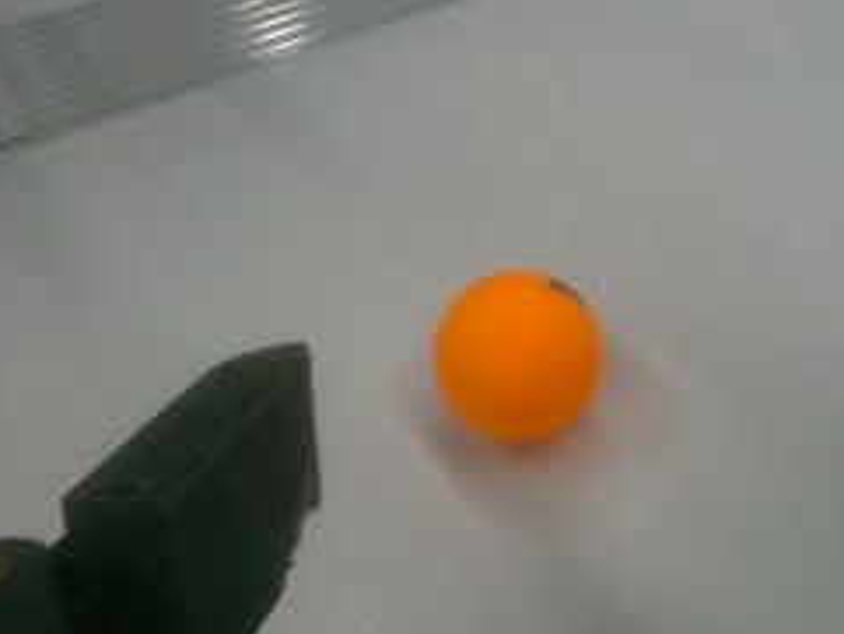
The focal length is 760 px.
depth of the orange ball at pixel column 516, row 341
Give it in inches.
I'd estimate 6.6 in.
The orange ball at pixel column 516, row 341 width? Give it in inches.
I'd say 1.5 in.
